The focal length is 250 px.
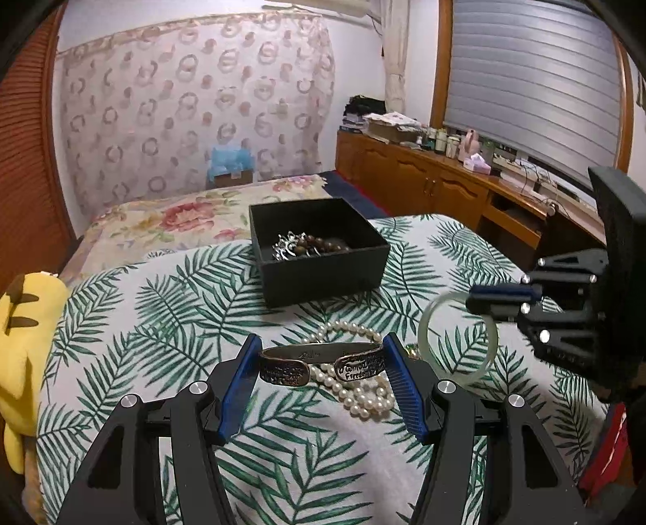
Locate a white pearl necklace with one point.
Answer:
(360,389)

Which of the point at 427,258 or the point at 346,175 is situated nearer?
the point at 427,258

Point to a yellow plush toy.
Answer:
[25,344]

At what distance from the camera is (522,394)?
0.164 meters

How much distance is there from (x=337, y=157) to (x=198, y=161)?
1.271m

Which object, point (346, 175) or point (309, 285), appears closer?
point (309, 285)

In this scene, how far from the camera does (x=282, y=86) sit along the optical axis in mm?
1684

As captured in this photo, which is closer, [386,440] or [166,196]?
[386,440]

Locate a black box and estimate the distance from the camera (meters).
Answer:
[324,274], 0.238 meters

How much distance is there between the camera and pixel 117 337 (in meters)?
0.186

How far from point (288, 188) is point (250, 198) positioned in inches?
8.93

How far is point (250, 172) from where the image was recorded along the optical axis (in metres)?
1.832

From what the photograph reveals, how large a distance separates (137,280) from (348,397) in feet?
0.916

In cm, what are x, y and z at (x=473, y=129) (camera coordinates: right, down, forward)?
(110.9, -100.3, 143.2)

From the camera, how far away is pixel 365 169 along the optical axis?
1957mm

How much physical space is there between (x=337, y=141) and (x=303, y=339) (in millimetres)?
2336

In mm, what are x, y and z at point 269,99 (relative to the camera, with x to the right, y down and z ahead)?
(-436, -1332, 1715)

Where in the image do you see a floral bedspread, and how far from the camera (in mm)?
(180, 221), 983 mm

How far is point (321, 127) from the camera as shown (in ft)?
6.658

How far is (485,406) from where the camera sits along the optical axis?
0.061 meters

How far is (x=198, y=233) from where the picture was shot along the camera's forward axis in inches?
35.67

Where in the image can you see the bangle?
(446, 365)

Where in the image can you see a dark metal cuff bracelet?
(319, 358)
